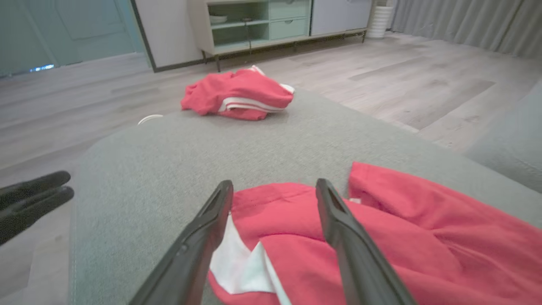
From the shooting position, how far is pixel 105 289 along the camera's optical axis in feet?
0.585

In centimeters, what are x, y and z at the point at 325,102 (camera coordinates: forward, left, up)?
(43.0, -11.2, 13.8)

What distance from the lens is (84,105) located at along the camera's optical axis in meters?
1.412

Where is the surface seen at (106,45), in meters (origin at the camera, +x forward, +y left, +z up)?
(2.315, 1.907, 1.432)

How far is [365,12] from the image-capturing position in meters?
2.290

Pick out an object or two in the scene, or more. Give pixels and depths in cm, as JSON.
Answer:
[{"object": "pale-green cabinet", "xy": [254, 25], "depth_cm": 182.0}]

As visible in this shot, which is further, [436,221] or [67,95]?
[67,95]

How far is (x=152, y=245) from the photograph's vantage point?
0.653 ft

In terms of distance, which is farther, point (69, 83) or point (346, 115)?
point (69, 83)

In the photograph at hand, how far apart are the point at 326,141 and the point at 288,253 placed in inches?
7.64

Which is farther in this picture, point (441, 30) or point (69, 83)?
point (441, 30)

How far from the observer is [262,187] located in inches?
7.79

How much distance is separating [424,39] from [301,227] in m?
3.794

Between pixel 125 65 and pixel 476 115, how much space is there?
3.000 meters

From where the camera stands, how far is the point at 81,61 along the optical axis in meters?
2.310

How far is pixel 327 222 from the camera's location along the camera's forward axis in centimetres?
8.5

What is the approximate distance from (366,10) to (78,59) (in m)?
3.311

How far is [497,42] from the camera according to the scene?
227.6cm
